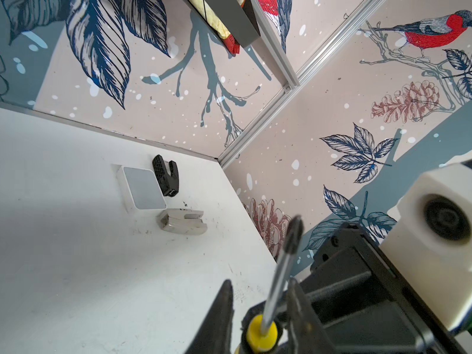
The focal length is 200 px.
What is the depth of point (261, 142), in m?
0.814
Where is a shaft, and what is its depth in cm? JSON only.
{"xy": [283, 266], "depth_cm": 6.6}
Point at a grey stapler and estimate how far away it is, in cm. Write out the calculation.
Pixel: (182, 220)
Edges: (160, 220), (203, 222)
Size in pixels = sqrt((203 - 160)**2 + (222 - 220)**2) = 43 px
Actual size ~ 9.2 cm
Distance from the camera = focal length * actual size / size in pixels = 200 * 9.2 / 43 = 42.8 cm
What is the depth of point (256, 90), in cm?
69.6
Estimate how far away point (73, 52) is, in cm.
36.2
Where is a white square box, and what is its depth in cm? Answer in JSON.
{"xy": [143, 188], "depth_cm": 40.5}
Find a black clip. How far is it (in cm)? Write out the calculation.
Pixel: (167, 176)
Edges: (163, 159), (172, 196)
Size in pixels = sqrt((172 - 163)**2 + (196 - 159)**2) = 38 px
Actual size ~ 9.1 cm
Distance from the camera = focal length * actual size / size in pixels = 200 * 9.1 / 38 = 47.9 cm
